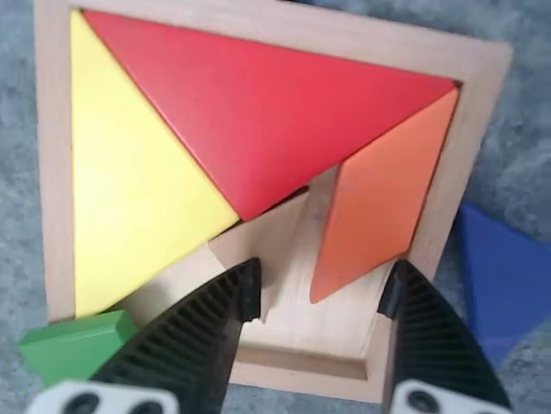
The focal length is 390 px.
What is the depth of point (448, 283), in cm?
13.2
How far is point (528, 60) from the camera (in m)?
0.106
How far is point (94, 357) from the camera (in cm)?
13.1
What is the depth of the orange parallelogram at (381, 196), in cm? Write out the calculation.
Actual span ~ 2.8 cm
Endpoints: (336, 181), (421, 209)
Apparent span = sqrt((421 - 336)**2 + (209 - 181)**2) = 89 px
Distance from the camera = focal length * actual span / apparent span = 390 * 2.8 / 89 = 12.3 cm
